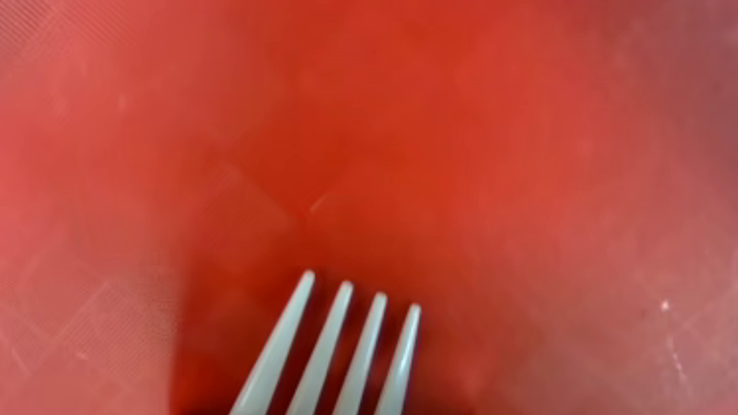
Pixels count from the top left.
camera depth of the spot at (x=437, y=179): 84 mm
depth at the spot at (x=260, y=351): 93 mm
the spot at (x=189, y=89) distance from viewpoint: 78 mm
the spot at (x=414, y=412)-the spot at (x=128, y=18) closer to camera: the spot at (x=128, y=18)
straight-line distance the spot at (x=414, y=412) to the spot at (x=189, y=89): 58 mm
